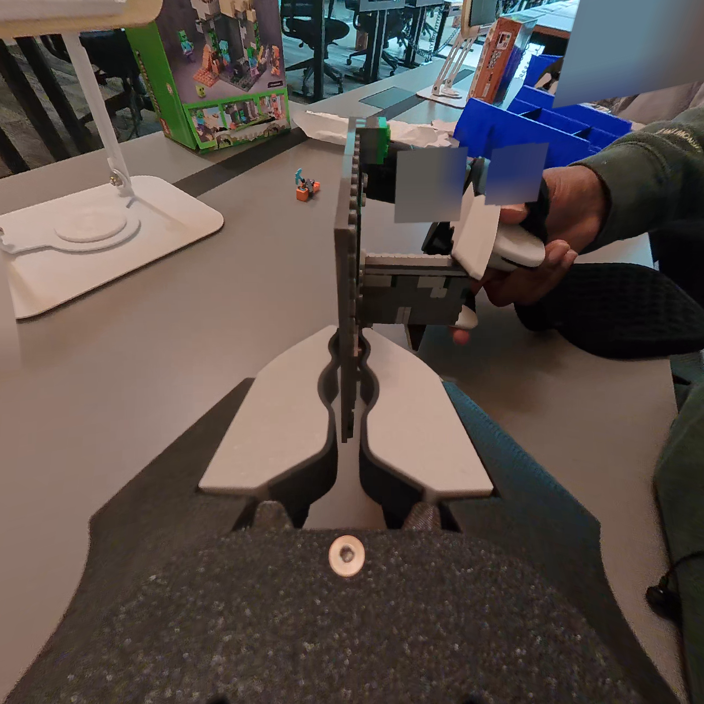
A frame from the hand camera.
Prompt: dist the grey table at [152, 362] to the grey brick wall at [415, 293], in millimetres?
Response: 209

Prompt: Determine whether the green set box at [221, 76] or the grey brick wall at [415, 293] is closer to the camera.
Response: grey brick wall

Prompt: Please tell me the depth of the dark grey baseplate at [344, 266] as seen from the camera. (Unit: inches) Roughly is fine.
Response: 3

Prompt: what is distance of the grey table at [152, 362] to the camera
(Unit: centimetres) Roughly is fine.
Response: 23

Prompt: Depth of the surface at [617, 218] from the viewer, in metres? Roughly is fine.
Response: 0.24

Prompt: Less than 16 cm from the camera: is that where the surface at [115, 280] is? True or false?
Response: False.

